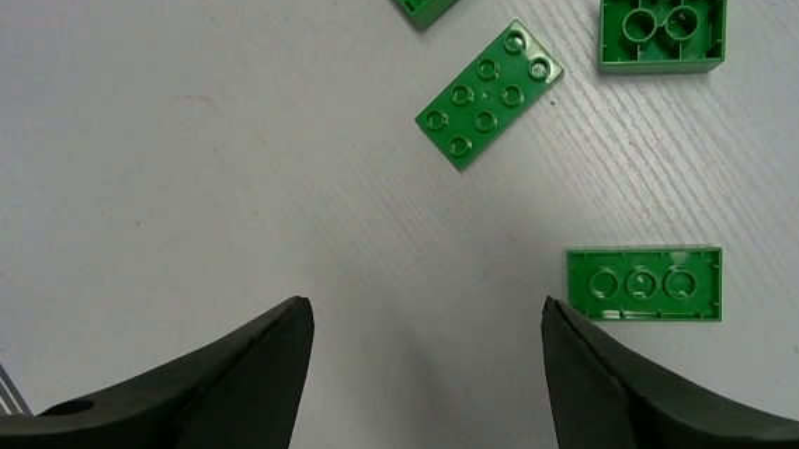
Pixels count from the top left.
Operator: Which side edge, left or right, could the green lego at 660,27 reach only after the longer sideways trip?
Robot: left
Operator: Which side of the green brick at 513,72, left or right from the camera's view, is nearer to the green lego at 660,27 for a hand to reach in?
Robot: right
